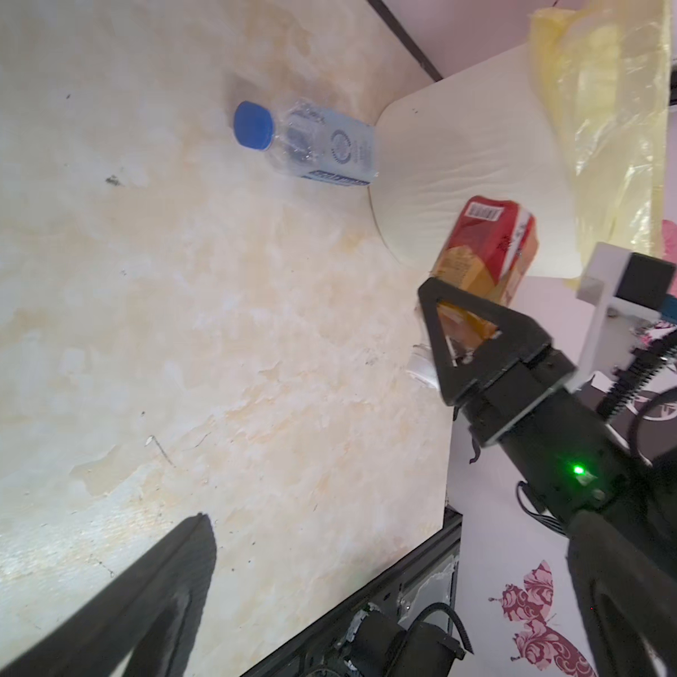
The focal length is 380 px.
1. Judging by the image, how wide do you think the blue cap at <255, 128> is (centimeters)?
3.3 centimeters or so.
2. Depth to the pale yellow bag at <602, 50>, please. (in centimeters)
It's roughly 29.5 centimeters from the lens.
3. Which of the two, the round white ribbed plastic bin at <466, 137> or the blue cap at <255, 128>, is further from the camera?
The round white ribbed plastic bin is deeper.
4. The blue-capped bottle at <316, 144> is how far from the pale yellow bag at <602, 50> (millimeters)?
Straight line: 240 millimeters.
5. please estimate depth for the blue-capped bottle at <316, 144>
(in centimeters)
33.7 centimeters or so.
